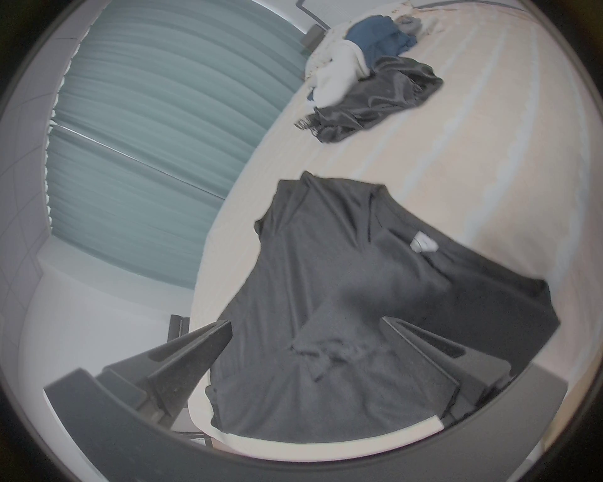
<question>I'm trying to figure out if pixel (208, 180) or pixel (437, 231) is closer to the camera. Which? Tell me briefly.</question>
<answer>Pixel (437, 231) is nearer.</answer>
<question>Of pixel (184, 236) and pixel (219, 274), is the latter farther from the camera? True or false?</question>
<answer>False</answer>
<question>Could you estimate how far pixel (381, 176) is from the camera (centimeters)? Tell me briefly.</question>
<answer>Somewhere near 17.8 centimetres.</answer>
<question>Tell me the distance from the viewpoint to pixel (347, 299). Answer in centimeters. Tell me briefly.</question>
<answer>It's 14.2 centimetres away.</answer>
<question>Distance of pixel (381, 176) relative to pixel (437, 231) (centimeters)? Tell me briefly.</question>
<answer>About 9.8 centimetres, straight-line.</answer>
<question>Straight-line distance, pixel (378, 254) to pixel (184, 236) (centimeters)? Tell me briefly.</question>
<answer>My estimate is 203.8 centimetres.</answer>
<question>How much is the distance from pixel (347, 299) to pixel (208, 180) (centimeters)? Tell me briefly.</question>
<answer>Around 165.3 centimetres, point to point.</answer>
